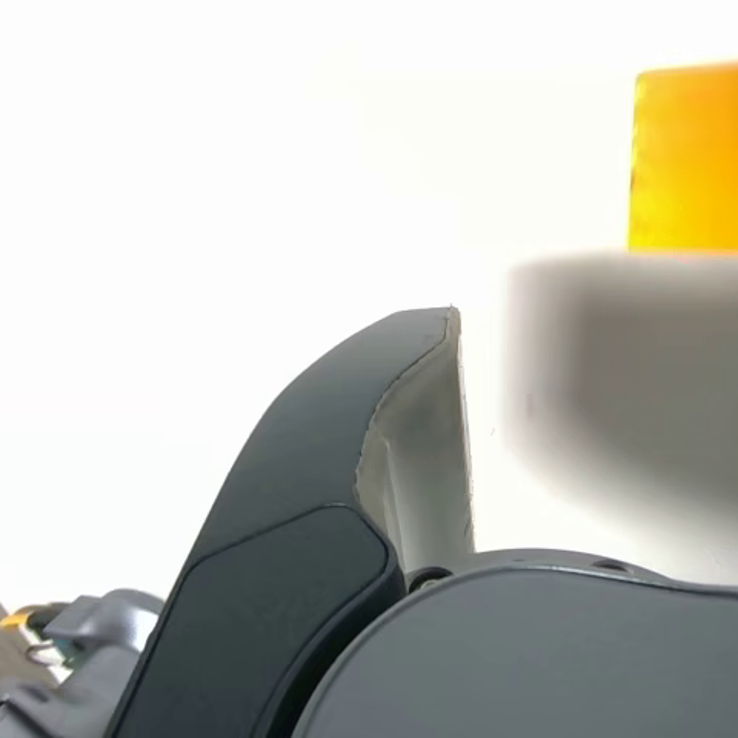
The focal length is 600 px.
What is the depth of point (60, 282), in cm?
27.8
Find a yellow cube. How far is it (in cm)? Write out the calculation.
Location: (729, 139)
Opposite edges: (733, 251), (736, 65)
Span in pixels = √((736 − 733)² + (251 − 65)²) = 186 px
True span ≈ 4.0 cm
Depth = focal length × true span ÷ span in pixels = 600 × 4.0 ÷ 186 = 12.9 cm
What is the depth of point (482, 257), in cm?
20.6
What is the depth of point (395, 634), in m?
0.06
